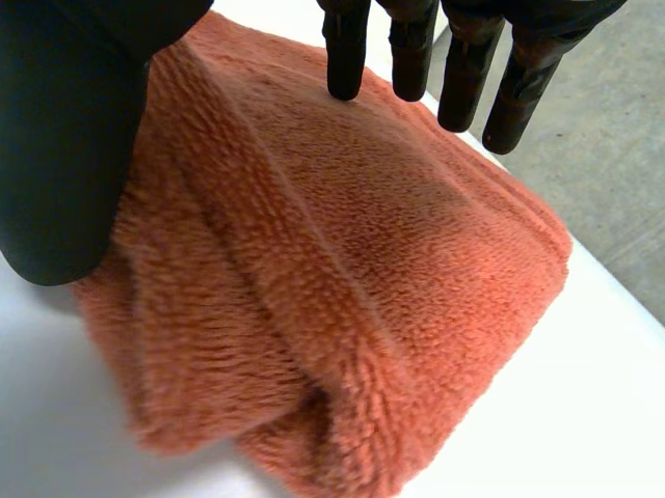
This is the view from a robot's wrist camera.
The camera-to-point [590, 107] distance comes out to 67.1 cm.
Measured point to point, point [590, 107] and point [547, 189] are 14.7 cm apart.
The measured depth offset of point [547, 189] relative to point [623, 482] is 52.0 cm.
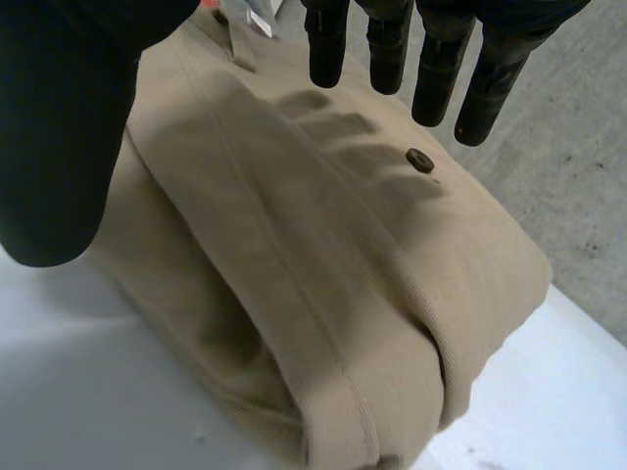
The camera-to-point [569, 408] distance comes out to 24.4 cm.
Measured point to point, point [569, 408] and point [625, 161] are 44.5 cm apart.
